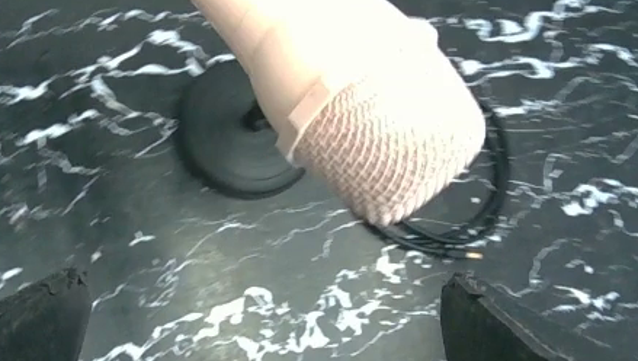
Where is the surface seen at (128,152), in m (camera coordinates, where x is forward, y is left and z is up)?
(0.472, 0.144, 0.021)

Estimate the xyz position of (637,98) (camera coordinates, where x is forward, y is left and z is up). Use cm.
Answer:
(63.0, -31.0, 8.0)

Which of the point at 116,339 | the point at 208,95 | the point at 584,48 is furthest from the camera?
the point at 584,48

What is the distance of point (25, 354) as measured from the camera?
4.32 inches

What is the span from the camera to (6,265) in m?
0.430

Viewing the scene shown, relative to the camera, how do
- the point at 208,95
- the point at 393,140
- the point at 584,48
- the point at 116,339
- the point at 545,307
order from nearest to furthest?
the point at 393,140
the point at 116,339
the point at 208,95
the point at 545,307
the point at 584,48

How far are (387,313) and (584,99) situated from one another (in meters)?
0.289

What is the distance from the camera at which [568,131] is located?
59.7 cm

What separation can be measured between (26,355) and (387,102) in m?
0.110

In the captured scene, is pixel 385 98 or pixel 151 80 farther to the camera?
pixel 151 80

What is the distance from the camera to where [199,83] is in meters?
0.487

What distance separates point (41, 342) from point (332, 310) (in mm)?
389

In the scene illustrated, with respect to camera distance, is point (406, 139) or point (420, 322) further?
point (420, 322)

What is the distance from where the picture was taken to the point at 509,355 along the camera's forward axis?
0.338 ft

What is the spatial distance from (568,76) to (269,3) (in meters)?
0.501

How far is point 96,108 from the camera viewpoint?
1.548 feet

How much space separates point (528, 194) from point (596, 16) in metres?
0.204

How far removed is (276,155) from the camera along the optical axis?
0.491m

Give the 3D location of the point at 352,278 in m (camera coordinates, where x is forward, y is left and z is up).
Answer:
(0.504, -0.026, -0.079)

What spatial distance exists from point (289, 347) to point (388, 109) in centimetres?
33.9

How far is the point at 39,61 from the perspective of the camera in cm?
46.6

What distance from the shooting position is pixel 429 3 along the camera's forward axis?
58.0 cm

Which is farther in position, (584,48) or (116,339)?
(584,48)
